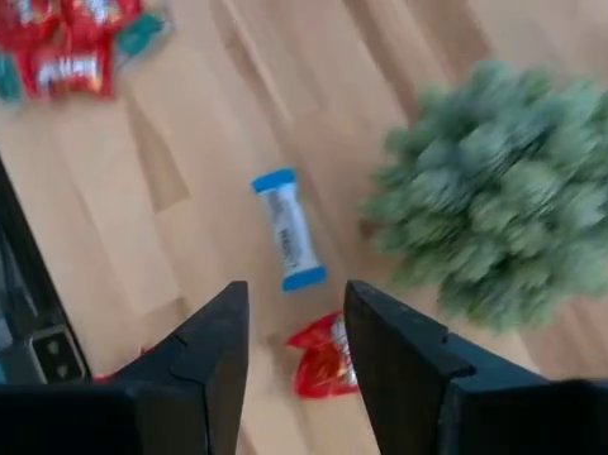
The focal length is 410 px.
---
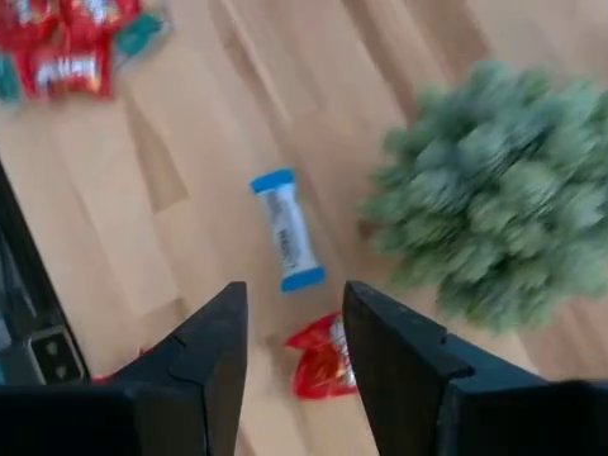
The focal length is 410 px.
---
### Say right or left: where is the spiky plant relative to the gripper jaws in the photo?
right

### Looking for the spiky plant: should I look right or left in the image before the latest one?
right

